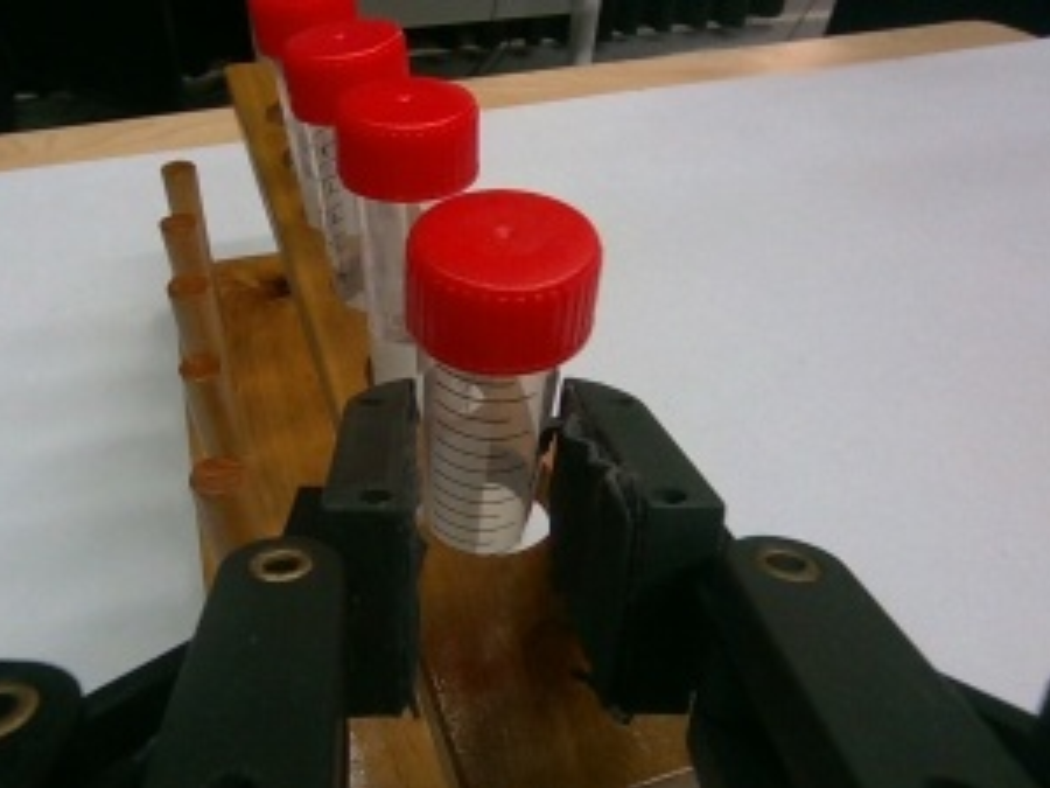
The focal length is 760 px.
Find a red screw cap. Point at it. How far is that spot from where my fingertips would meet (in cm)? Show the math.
Where the fingertips would meet: pixel (481, 472), depth ≈ 11.4 cm
Red screw cap: pixel (348, 54), depth ≈ 12.0 cm
Forward = object depth - fingertip depth = 12.0 - 11.4 = 0.6 cm
Right of the fingertips ≈ -2.0 cm
Down from the fingertips ≈ -6.6 cm
Straight-line distance = √(forward² + right² + down²) = √(0.6² + (-2.0)² + (-6.6)²) = 6.9 cm
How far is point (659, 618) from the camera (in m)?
0.07
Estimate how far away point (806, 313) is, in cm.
29.6
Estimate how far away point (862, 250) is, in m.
0.33
